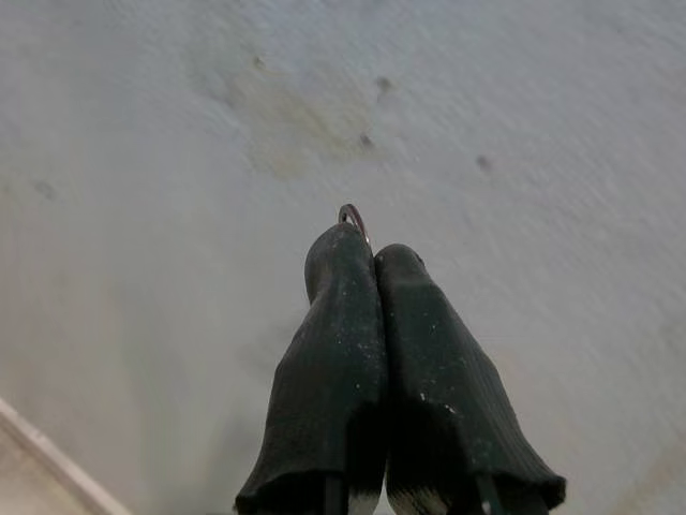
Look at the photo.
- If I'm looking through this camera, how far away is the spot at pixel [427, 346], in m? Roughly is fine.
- 0.06m.
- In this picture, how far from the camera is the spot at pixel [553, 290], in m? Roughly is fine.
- 0.18m.
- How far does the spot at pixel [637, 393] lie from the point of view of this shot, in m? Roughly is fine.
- 0.18m.
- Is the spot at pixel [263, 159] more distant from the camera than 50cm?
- No.
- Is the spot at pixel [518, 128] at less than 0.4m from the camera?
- Yes.
